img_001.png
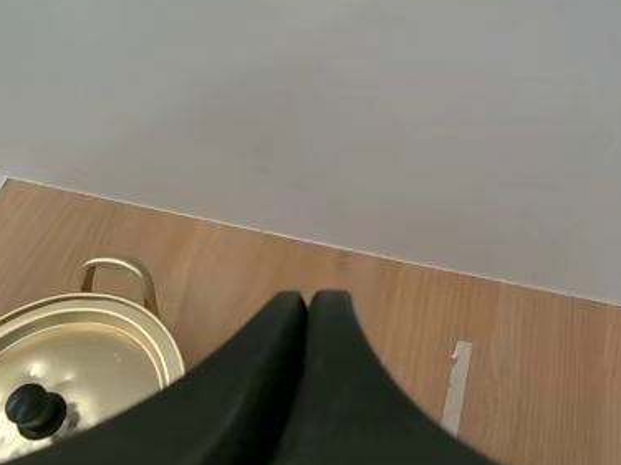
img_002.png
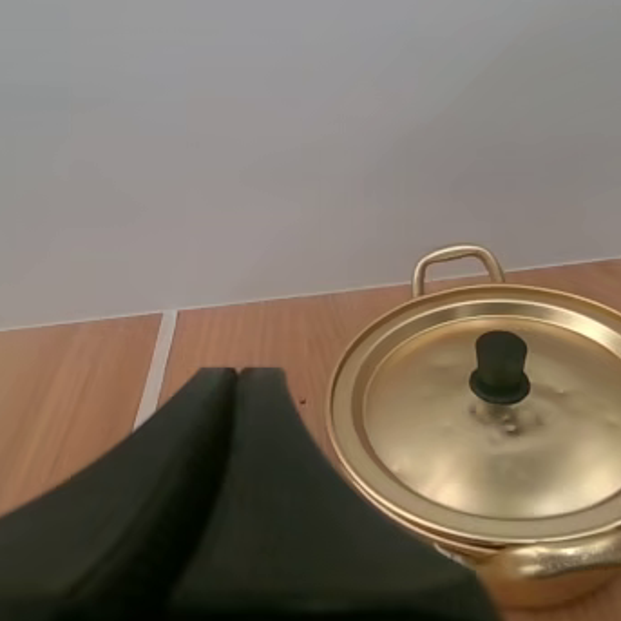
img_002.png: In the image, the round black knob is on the right.
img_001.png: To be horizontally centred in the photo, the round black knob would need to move right.
